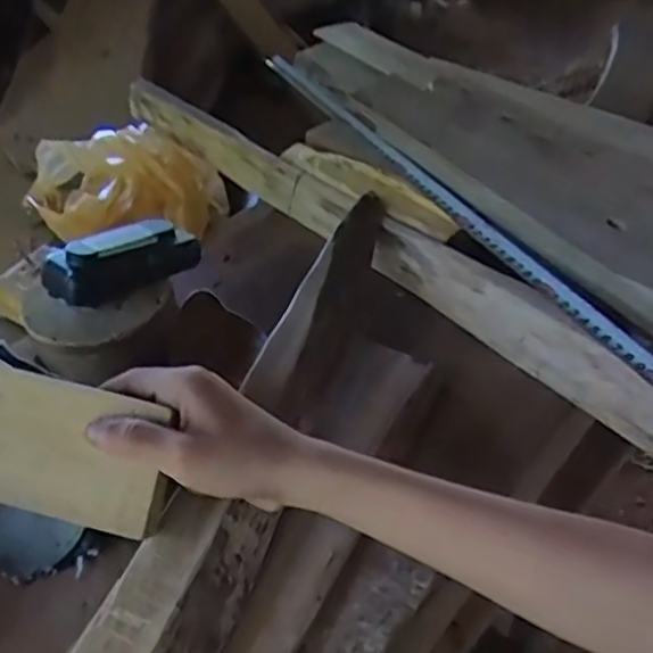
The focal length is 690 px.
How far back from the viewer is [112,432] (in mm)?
338

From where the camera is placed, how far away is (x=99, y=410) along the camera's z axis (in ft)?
1.155

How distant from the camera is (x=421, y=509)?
33.4cm

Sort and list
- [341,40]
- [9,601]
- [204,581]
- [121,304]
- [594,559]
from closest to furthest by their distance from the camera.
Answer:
[594,559] → [204,581] → [9,601] → [121,304] → [341,40]

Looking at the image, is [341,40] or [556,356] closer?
[556,356]

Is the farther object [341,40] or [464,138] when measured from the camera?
[341,40]

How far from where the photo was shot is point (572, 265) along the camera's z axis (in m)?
0.511

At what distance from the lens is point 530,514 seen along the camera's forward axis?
329mm

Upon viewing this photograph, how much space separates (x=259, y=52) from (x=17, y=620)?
226.4cm

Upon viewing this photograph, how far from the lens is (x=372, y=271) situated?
0.566 m

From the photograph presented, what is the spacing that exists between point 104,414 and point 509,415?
282 millimetres

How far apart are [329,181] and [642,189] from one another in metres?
0.263

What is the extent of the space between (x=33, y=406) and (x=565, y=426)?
341mm

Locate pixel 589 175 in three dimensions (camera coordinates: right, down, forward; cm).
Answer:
(21.2, -12.2, 55.6)

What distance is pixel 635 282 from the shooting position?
472 mm

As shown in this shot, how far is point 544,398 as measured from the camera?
1.608 ft

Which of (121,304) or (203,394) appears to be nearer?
(203,394)

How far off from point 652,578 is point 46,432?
29.5cm

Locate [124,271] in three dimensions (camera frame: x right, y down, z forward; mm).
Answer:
(-135, -37, 461)

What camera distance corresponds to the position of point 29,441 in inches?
13.81

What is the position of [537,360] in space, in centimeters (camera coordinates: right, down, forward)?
(15.1, 2.4, 49.2)

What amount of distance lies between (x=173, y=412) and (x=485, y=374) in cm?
24.9

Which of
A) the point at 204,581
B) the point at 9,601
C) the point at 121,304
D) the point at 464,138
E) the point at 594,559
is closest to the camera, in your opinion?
the point at 594,559
